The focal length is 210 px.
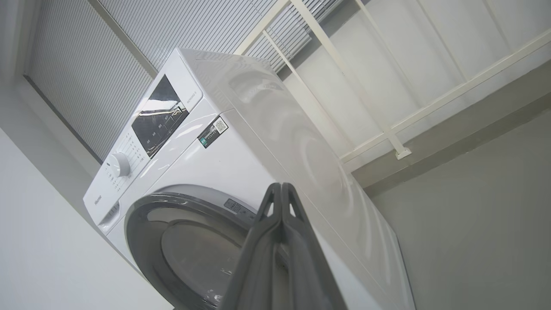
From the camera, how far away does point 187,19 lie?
77.6 cm
